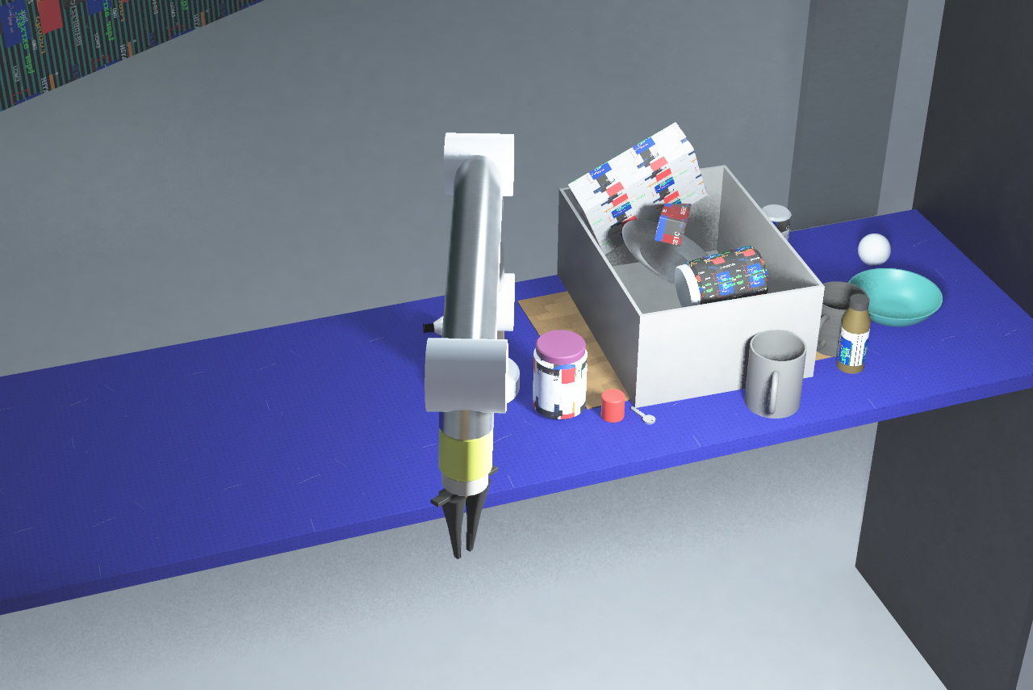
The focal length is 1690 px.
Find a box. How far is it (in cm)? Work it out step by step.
Location: (638, 185)
Opposite edges: (584, 220), (695, 156)
Size in pixels = sqrt((695 - 584)^2 + (220 - 156)^2) = 128 px
True size ≈ 20.4 cm
Depth = focal length * true size / size in pixels = 1690 * 20.4 / 128 = 269.3 cm
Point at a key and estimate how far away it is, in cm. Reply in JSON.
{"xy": [645, 418], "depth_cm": 259.0}
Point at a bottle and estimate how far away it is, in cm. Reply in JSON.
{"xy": [855, 335], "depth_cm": 265.3}
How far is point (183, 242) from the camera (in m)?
4.724
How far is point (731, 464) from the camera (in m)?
3.926
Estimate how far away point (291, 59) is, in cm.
569.7
